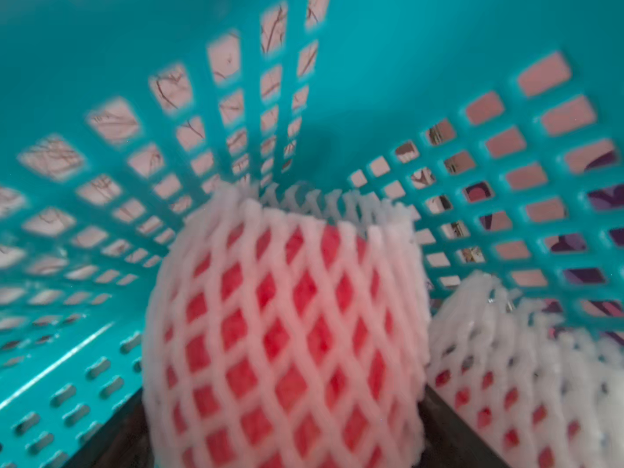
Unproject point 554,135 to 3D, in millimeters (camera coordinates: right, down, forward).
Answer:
(57, -22, 77)

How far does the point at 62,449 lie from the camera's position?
10.8cm

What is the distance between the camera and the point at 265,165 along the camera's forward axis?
0.10 m

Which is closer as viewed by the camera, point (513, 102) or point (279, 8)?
point (279, 8)

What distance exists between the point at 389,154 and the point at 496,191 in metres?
0.04

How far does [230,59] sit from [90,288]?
80mm

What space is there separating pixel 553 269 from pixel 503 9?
0.224 ft

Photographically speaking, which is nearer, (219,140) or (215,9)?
(215,9)

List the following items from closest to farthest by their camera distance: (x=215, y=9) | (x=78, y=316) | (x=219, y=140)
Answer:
(x=215, y=9) < (x=219, y=140) < (x=78, y=316)

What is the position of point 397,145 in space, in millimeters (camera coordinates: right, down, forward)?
(29, -29, 107)

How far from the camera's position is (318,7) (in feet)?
0.18

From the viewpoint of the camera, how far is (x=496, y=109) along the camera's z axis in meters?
0.09

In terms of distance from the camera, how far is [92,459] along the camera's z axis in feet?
0.20

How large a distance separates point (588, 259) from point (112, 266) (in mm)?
134

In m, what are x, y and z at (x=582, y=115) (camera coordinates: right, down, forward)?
(0.061, -0.025, 0.074)

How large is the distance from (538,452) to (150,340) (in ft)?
0.33

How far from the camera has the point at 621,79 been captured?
0.06m

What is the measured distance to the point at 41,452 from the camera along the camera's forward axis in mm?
106

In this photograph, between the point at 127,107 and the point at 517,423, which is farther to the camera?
the point at 517,423

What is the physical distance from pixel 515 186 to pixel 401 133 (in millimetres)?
35

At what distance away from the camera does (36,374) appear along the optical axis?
4.01 inches

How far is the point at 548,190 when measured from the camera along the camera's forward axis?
0.09m

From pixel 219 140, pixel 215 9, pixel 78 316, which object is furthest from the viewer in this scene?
pixel 78 316
